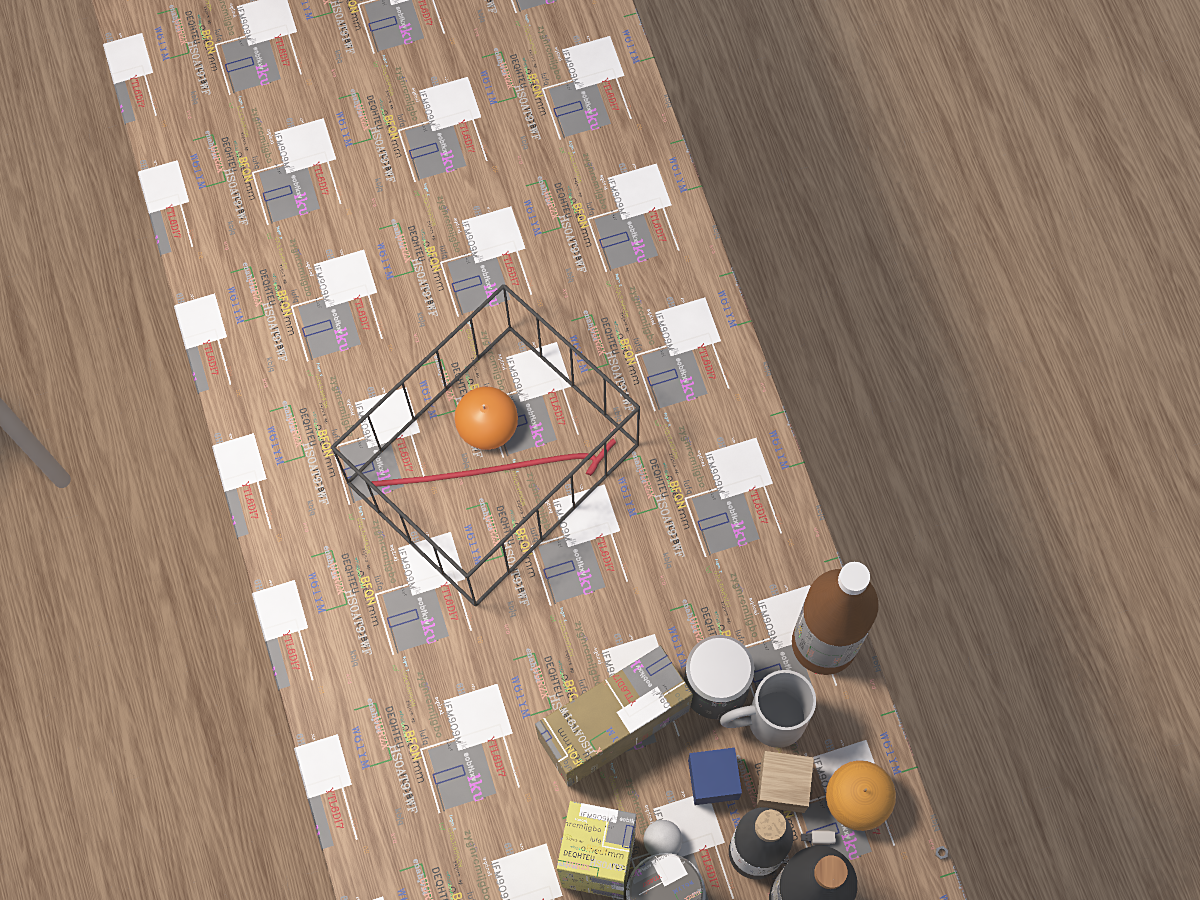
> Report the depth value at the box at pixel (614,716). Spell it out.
two hundred eleven centimetres
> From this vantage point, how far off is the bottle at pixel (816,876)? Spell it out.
one hundred eighty-six centimetres
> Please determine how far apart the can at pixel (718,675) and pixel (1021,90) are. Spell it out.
one hundred sixty-seven centimetres
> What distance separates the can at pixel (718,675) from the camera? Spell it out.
two hundred twelve centimetres
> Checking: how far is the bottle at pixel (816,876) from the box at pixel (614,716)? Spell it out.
thirty-four centimetres
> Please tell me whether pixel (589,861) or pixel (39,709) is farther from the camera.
pixel (39,709)
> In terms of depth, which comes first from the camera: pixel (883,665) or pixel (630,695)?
pixel (630,695)
